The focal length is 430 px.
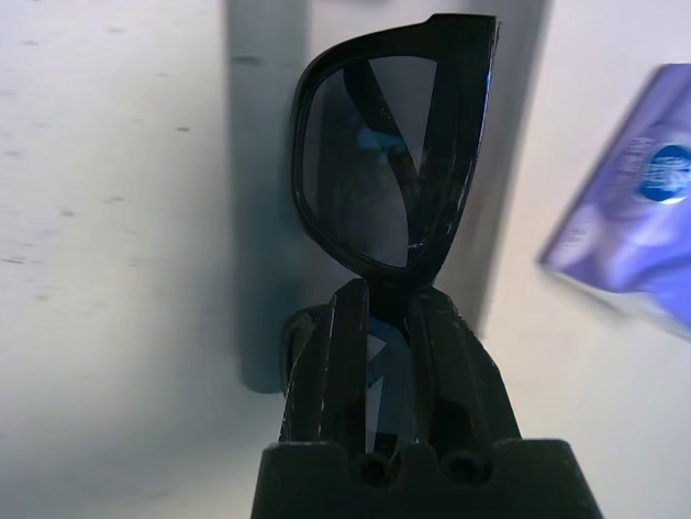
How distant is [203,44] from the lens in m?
0.133

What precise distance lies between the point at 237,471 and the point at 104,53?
0.182 meters

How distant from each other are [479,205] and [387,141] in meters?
0.103

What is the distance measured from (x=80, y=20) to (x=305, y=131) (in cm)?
6.8

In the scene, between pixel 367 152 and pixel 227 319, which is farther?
pixel 227 319

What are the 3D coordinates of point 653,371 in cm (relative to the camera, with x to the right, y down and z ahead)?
(24.7, 8.9, 34.7)

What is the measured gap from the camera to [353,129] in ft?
0.394

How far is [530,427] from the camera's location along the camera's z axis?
0.988 feet

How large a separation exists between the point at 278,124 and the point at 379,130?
4.9 centimetres

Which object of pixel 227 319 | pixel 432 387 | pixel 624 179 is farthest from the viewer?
pixel 624 179

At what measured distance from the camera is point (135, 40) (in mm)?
125

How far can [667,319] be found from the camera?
0.694 feet

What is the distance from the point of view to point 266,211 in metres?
0.162

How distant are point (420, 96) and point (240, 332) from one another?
0.117m

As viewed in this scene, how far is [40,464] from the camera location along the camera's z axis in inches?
6.44

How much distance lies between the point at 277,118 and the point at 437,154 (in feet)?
0.216

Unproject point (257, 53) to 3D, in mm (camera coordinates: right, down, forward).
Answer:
(-28, -67, 140)

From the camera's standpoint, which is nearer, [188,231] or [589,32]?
[188,231]

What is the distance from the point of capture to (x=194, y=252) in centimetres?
15.7

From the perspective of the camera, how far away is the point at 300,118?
12.7cm

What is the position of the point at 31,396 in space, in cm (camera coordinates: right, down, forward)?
(-11.2, 4.9, 15.2)

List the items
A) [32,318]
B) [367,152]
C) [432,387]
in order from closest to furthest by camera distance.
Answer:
1. [432,387]
2. [367,152]
3. [32,318]

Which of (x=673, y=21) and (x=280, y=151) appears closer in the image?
(x=280, y=151)
